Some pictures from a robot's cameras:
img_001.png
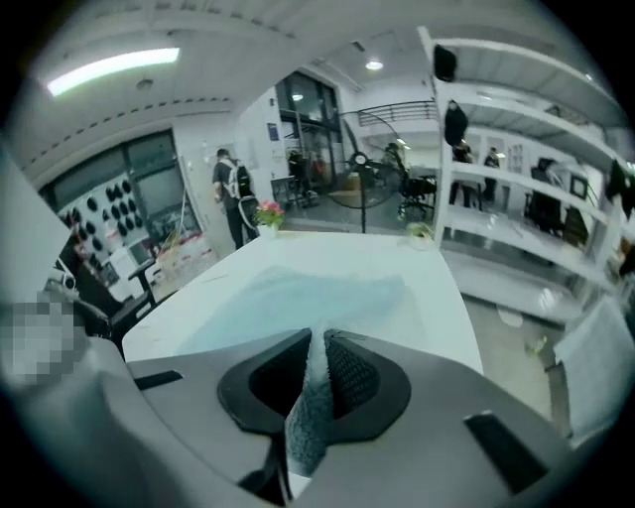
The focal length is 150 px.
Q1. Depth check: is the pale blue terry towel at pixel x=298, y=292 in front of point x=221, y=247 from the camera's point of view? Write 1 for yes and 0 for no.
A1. 1

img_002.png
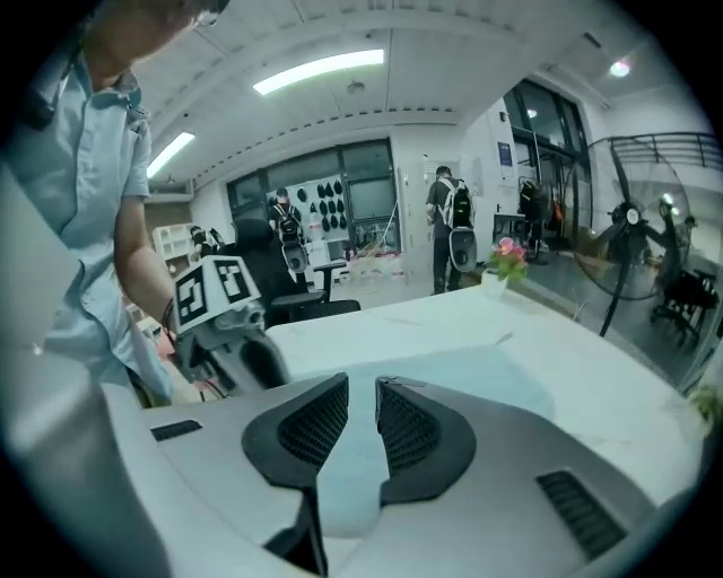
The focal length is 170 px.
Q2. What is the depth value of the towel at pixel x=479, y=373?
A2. Approx. 0.212 m

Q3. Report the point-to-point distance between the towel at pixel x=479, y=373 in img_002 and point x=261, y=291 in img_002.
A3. Approx. 0.971 m

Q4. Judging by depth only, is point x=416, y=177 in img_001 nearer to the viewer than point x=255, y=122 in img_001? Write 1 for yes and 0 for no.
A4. 1

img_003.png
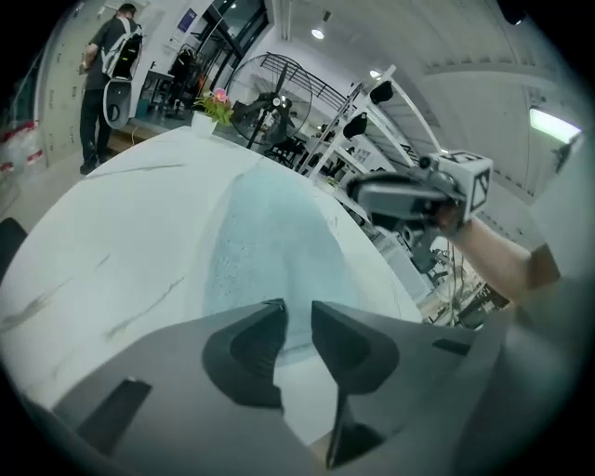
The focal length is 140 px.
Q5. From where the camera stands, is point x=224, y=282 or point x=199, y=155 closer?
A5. Point x=224, y=282

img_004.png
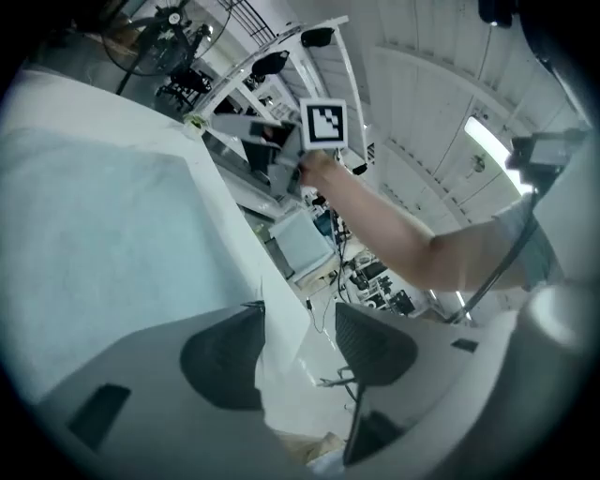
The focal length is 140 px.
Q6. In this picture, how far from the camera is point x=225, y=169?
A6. Approx. 1.741 m

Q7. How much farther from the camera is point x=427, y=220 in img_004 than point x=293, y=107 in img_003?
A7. 2.028 m

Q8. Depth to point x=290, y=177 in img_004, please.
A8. Approx. 0.221 m

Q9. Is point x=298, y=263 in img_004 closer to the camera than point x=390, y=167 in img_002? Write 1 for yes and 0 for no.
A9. 1

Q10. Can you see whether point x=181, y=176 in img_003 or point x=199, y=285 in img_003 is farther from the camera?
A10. Point x=181, y=176 in img_003

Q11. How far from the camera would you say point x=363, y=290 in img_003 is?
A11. Approx. 0.232 m

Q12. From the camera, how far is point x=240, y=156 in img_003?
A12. Approx. 0.383 m

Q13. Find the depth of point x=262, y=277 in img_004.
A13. Approx. 0.269 m

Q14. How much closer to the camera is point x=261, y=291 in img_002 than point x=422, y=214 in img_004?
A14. 2.249 m

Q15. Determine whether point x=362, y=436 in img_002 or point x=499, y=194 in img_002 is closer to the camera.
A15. Point x=362, y=436 in img_002

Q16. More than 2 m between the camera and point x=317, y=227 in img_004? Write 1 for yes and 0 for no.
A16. 0

